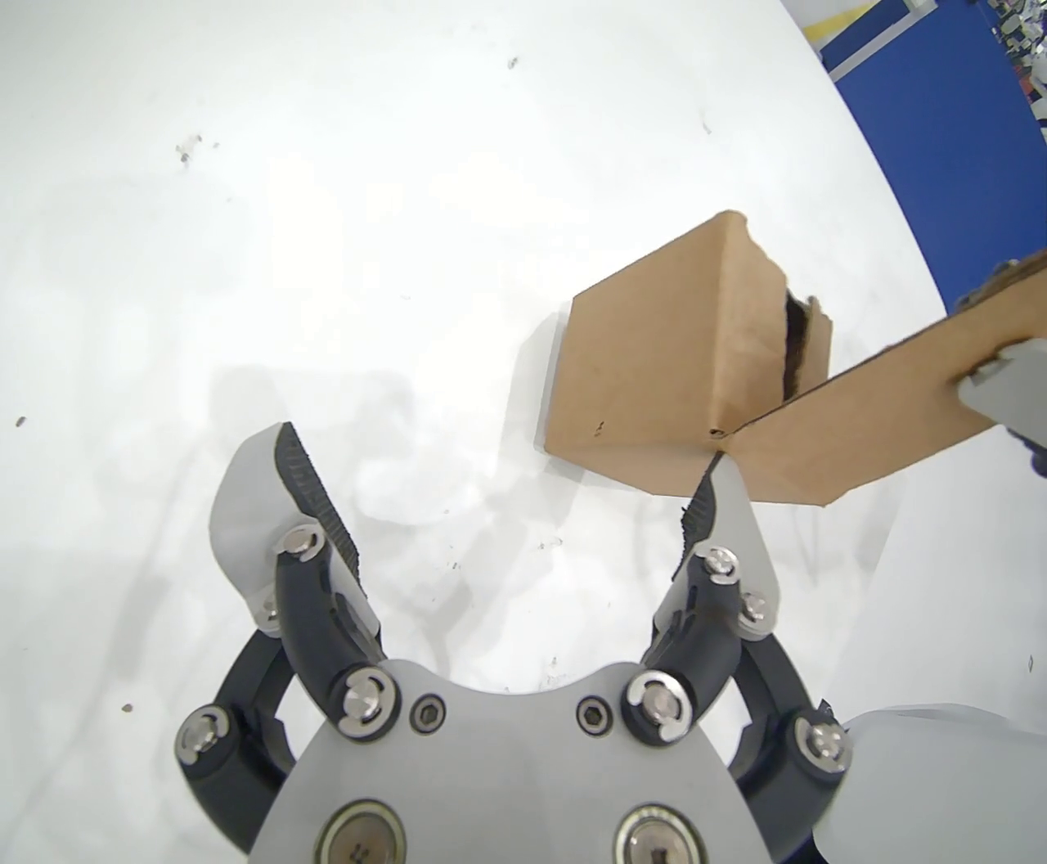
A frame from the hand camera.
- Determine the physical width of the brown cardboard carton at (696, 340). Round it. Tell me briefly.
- Roughly 0.10 m.
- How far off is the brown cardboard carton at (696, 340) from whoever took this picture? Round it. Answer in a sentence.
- The depth is 0.12 m.
